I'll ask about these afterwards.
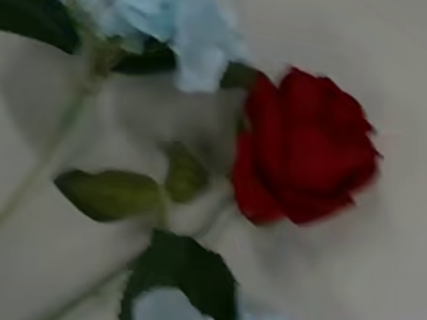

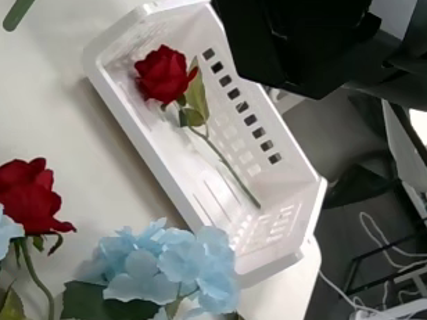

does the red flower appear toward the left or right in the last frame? left
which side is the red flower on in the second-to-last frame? right
